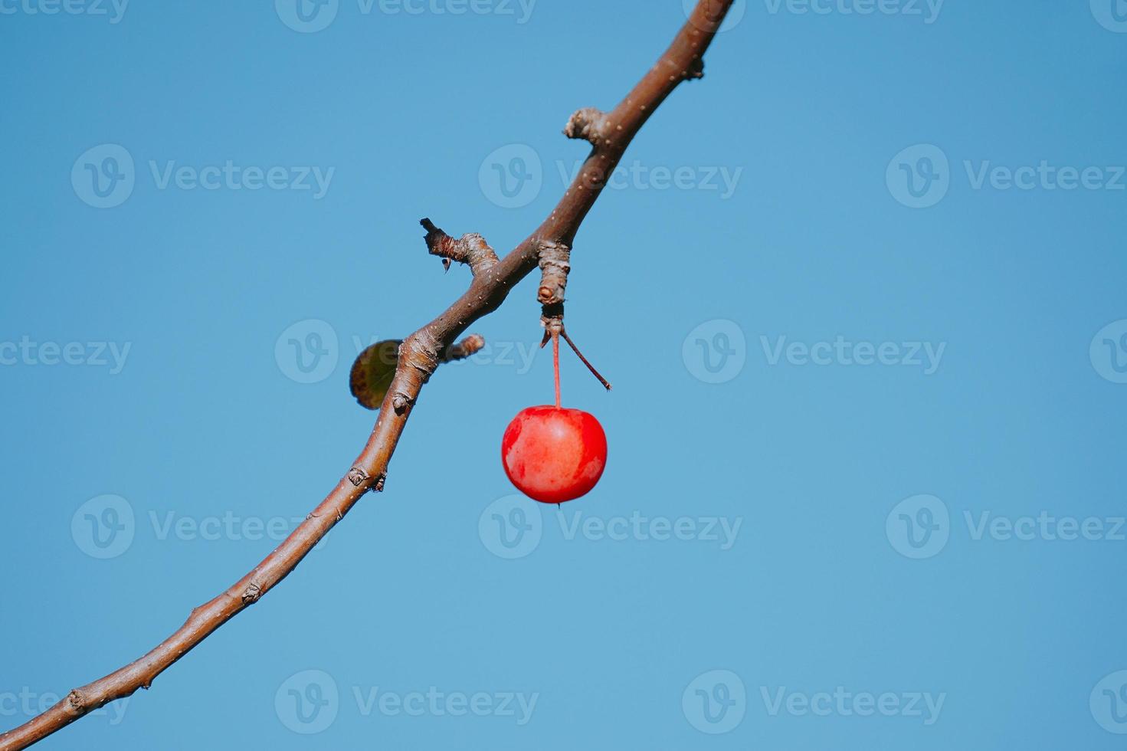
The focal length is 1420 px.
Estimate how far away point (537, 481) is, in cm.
29.7
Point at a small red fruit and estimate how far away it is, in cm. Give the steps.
Pixel: (553, 454)
Edges: (500, 451), (605, 454)
Size in the image = √((605 − 500)² + (454 − 451)²) = 105 px
Physical size ≈ 2.2 cm
Depth = focal length × physical size / size in the image = 1420 × 2.2 / 105 = 29.8 cm
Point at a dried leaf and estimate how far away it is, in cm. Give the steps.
Pixel: (375, 372)
Edges: (361, 404), (389, 339)
Size in the image = √((389 − 361)² + (404 − 339)²) = 71 px
Physical size ≈ 1.5 cm
Depth = focal length × physical size / size in the image = 1420 × 1.5 / 71 = 30.0 cm
